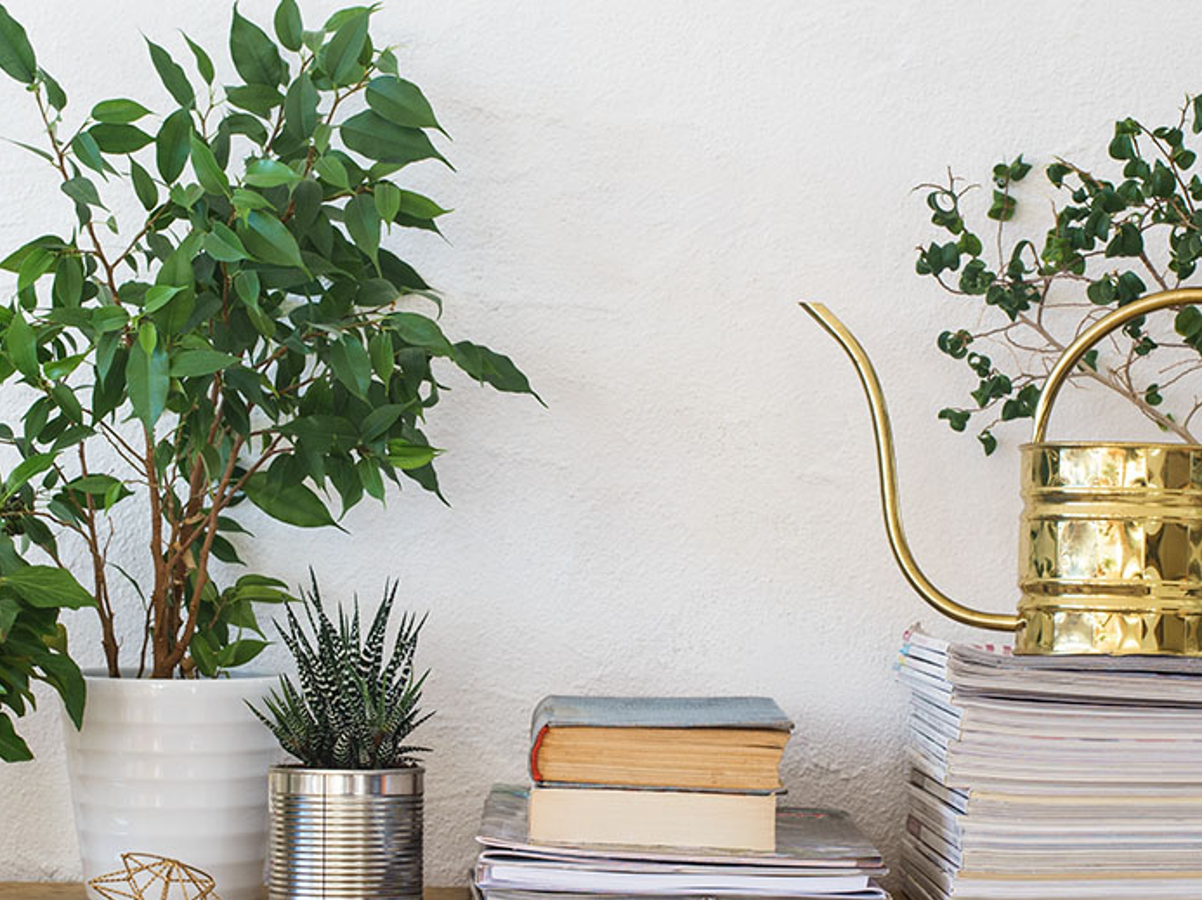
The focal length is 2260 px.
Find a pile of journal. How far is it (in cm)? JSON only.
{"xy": [1140, 791], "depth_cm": 114.2}
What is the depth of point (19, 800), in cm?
133.7
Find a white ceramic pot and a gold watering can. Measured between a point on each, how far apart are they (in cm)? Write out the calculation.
White ceramic pot: pixel (174, 777), depth: about 121.6 cm
Gold watering can: pixel (1124, 517), depth: about 115.0 cm
Difference across the image: about 51.4 cm
Depth difference = 121.6 - 115.0 = 6.6 cm
Distance = sqrt(difference across the image^2 + depth difference^2) = sqrt(51.4^2 + 6.6^2) = 51.8 cm
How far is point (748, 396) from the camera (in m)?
1.360
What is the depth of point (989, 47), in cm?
137.9
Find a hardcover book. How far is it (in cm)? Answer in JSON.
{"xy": [658, 743], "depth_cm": 113.8}
